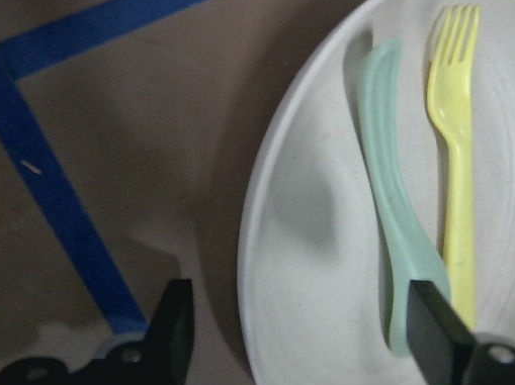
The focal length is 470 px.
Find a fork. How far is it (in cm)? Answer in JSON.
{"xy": [450, 68], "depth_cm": 20.8}
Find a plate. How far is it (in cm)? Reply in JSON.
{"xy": [312, 265], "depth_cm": 18.7}
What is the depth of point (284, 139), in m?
0.171
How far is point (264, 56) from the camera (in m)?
0.164
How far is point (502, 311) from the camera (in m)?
0.272
